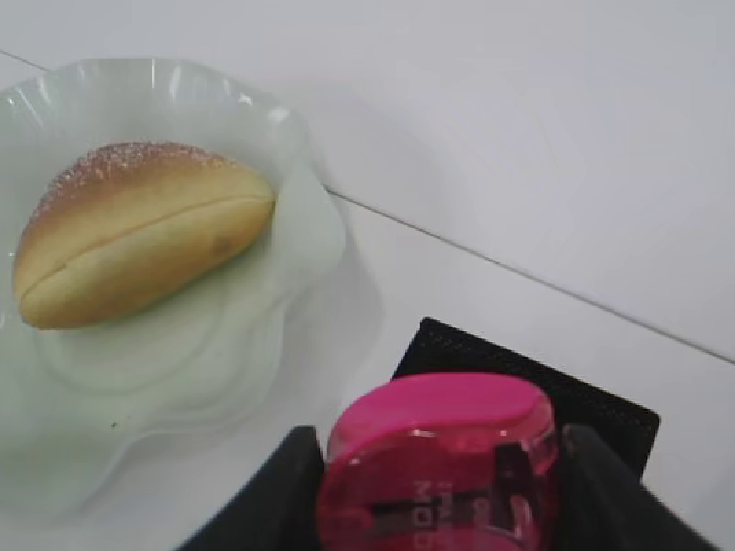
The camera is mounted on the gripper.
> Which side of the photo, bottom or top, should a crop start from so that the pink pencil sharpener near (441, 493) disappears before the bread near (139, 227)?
bottom
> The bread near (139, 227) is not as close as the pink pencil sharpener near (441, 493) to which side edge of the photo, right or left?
right
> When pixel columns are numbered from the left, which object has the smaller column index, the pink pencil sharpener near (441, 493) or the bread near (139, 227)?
the bread
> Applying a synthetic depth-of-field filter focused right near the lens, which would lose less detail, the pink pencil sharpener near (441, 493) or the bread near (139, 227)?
the pink pencil sharpener
